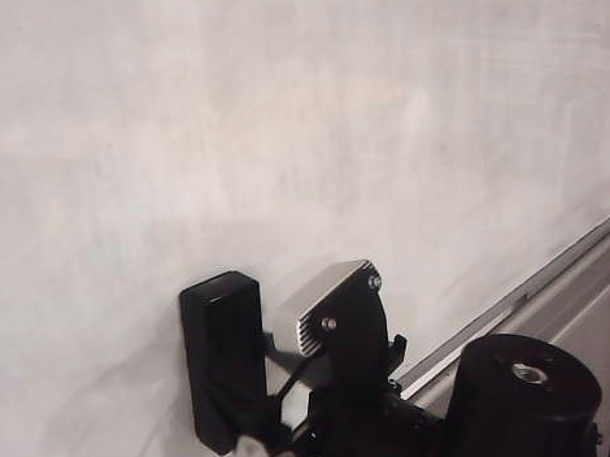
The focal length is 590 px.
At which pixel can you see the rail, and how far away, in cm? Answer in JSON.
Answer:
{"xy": [584, 281], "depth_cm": 76.5}

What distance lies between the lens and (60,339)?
325 mm

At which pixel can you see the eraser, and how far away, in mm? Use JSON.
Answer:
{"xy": [225, 358], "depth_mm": 374}

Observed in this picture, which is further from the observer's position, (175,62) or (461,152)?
(461,152)

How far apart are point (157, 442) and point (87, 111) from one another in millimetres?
222

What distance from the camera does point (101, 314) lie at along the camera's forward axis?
1.113ft

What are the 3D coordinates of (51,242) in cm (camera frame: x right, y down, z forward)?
(-13.4, 0.7, 30.9)

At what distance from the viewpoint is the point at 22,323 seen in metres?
0.308

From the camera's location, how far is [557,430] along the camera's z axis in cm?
26.4

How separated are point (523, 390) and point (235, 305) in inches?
6.93

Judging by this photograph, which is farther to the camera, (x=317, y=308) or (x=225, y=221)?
(x=225, y=221)

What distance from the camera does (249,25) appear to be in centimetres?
36.1

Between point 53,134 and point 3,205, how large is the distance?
0.143ft

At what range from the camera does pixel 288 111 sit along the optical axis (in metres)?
0.399

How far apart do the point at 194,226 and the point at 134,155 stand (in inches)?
2.42

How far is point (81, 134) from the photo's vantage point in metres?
0.306

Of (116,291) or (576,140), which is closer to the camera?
(116,291)

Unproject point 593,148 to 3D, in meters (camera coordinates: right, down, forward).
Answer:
(0.358, -0.098, 0.754)

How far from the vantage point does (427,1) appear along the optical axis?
0.467 m
